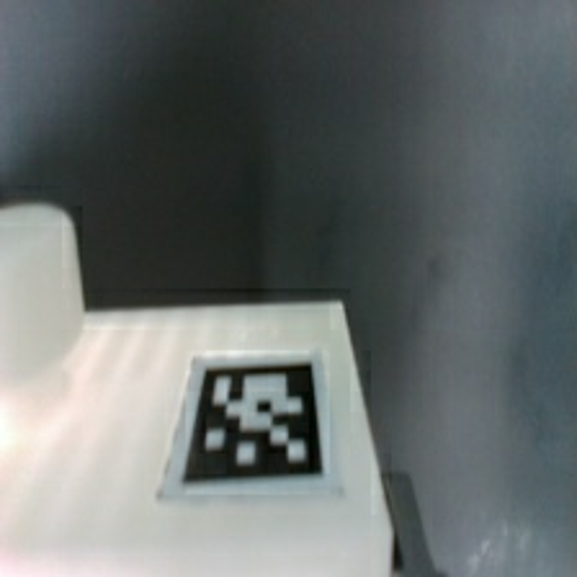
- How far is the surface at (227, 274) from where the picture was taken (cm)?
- About 10.9cm.
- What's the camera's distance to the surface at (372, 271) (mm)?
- Somewhere near 111mm.
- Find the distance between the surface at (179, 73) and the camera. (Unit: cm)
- It's roughly 9.9cm from the lens.
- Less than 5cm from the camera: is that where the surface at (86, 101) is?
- No
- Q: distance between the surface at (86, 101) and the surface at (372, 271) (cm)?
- The distance is about 7.6cm.
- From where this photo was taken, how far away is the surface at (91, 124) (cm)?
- Around 10.0cm.
